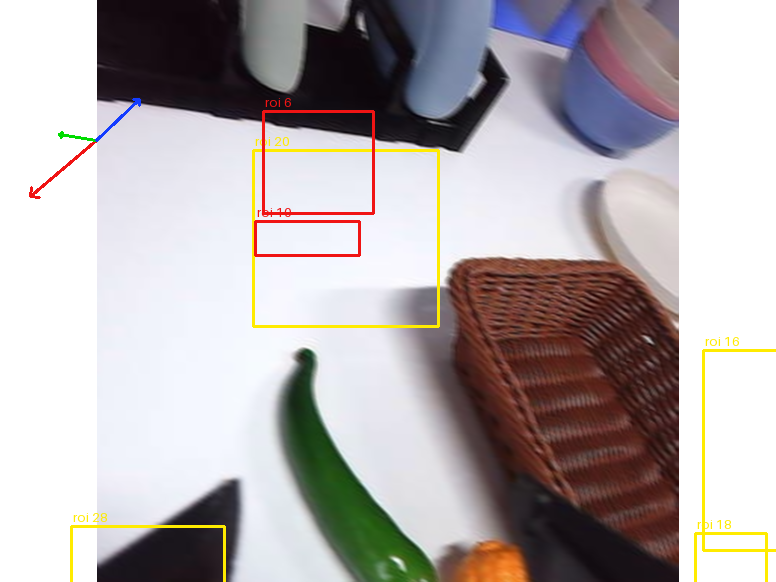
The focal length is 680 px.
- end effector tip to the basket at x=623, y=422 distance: 41.5 cm
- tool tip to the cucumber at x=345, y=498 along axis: 18.8 cm
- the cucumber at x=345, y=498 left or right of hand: Left
